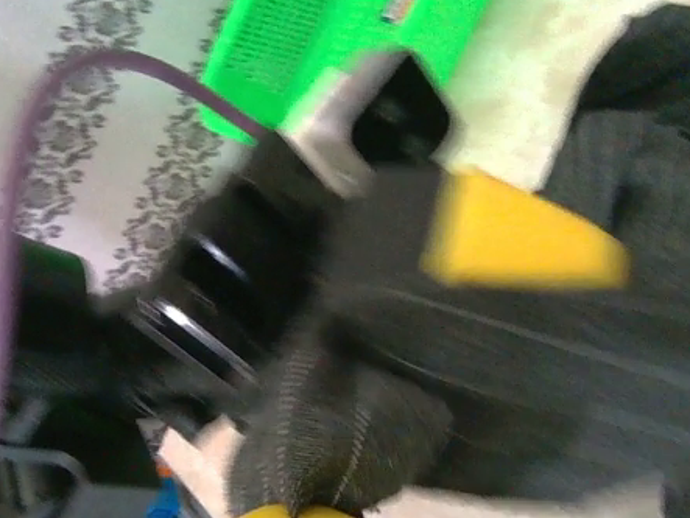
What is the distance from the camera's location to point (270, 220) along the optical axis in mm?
172

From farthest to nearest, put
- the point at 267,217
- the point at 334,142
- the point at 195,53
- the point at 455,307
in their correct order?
the point at 195,53 → the point at 334,142 → the point at 267,217 → the point at 455,307

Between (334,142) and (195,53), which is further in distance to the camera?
(195,53)

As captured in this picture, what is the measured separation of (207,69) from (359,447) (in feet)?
1.93

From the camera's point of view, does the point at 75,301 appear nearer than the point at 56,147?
Yes

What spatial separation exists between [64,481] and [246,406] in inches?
3.82

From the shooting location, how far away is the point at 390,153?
0.22m

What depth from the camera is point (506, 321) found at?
13.3cm

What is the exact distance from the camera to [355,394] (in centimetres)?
12.1

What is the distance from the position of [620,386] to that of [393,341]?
0.166ft

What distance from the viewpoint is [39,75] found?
0.55 meters

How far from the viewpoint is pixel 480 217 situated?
0.14m

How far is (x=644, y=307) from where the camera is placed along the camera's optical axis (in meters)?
0.13

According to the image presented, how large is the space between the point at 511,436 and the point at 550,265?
0.143 ft

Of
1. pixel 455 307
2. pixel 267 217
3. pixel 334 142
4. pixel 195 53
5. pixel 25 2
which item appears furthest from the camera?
pixel 195 53

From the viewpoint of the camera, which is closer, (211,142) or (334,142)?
(334,142)

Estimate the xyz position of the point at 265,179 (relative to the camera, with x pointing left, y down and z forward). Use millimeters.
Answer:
(22, -22, 170)

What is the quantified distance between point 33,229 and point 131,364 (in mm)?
453

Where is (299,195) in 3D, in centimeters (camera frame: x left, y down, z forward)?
(1.3, -1.8, 17.9)

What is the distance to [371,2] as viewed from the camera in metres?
0.64

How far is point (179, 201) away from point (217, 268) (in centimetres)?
54.6

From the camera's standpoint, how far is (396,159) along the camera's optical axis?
0.727ft

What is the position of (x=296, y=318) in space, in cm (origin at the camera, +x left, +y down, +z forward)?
(1.4, 1.7, 17.0)
